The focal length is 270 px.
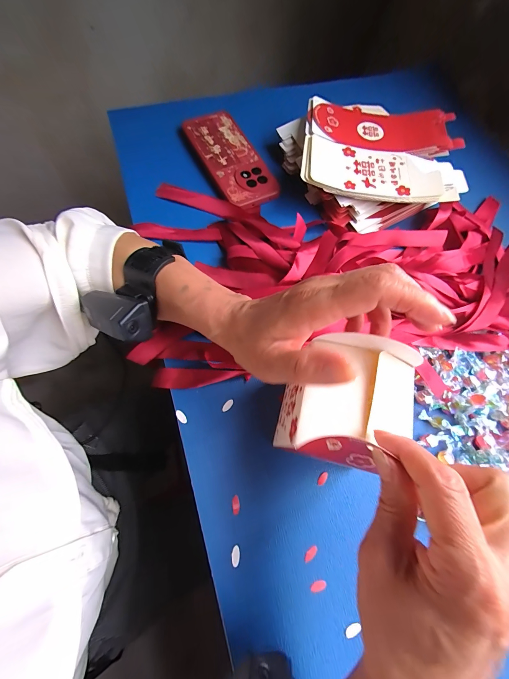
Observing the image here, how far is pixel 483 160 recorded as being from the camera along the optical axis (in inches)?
18.63

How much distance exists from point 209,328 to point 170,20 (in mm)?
753

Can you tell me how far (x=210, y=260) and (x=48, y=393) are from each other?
0.310m

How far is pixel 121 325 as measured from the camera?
0.203m

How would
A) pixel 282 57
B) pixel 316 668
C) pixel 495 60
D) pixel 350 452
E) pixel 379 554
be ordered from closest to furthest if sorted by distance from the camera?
1. pixel 379 554
2. pixel 350 452
3. pixel 316 668
4. pixel 495 60
5. pixel 282 57

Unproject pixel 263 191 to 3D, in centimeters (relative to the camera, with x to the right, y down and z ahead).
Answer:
(1.2, -19.5, 35.3)

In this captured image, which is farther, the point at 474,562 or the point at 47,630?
the point at 47,630

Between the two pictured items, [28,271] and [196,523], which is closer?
[28,271]

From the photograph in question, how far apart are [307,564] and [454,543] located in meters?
0.157

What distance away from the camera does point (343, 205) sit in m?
0.333

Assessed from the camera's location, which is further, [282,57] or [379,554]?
[282,57]

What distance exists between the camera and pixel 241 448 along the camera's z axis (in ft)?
0.830

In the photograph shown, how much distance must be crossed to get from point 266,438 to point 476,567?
0.170m

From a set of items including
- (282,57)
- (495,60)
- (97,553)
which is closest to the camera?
(97,553)

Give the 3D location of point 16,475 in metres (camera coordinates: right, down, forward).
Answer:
(-0.171, 0.097, 0.193)

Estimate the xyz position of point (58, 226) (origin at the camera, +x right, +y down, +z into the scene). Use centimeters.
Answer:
(-17.2, -9.9, 23.5)

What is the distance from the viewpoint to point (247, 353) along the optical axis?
0.170 metres

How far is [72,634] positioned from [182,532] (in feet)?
1.278

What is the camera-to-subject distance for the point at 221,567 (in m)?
0.211

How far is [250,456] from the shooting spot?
0.825ft

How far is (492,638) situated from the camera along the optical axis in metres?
0.102

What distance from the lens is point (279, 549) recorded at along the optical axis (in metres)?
0.225

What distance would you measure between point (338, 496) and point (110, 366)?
37.1cm
